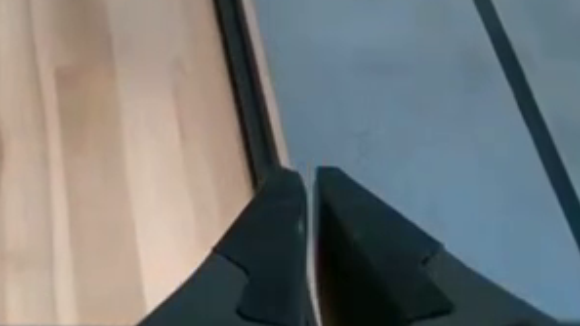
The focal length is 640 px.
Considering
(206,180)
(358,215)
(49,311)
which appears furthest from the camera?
(206,180)

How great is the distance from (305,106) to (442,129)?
0.41 meters

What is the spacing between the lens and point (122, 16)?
537 mm

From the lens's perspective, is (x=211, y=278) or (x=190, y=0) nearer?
(x=211, y=278)

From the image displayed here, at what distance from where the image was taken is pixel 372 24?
1878mm

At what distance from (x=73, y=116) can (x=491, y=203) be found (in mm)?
1482

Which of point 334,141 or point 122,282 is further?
point 334,141

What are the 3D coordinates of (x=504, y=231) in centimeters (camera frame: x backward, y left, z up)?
(-176.4, -56.2, -17.5)

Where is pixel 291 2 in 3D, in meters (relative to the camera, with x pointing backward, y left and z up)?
(-1.789, -0.003, 0.459)

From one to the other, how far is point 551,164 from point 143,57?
1644mm

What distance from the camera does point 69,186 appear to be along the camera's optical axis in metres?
0.47

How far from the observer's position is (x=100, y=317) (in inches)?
17.39

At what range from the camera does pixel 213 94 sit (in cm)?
54.6

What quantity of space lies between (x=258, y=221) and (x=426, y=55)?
189.6 cm

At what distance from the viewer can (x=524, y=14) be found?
7.026 feet

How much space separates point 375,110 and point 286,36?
31.8 cm

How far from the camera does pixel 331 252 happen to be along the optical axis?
81 millimetres

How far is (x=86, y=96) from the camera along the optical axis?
19.58 inches

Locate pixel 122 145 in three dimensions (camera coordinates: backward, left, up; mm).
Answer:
(-494, 134, 14)

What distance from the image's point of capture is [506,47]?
2.04 meters

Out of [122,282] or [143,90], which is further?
[143,90]

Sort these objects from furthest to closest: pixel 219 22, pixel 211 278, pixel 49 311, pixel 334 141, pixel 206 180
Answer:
pixel 334 141
pixel 219 22
pixel 206 180
pixel 49 311
pixel 211 278
